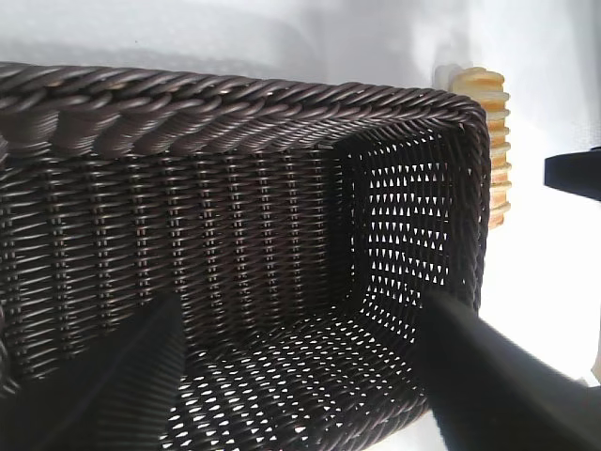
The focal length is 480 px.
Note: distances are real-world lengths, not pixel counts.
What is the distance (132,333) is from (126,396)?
0.047ft

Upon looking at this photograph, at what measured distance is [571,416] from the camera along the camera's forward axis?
7.1 cm

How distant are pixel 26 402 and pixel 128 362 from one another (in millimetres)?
17

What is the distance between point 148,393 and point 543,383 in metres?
0.071

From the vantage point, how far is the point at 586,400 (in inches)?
2.98

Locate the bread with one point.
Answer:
(499, 156)

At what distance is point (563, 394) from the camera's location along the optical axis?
7.8cm

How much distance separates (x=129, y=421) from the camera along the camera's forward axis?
0.272 feet

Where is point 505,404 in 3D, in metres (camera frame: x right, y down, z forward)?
(0.033, 0.031, 0.080)

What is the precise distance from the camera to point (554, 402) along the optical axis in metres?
0.075

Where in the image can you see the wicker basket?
(283, 236)

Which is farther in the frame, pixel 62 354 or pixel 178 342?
pixel 62 354

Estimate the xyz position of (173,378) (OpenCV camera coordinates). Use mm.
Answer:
(-30, 37, 110)

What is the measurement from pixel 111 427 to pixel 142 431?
0.018 metres

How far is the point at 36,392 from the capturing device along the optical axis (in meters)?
0.073

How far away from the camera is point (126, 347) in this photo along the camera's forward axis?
0.088m

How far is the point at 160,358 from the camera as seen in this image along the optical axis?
3.90 inches
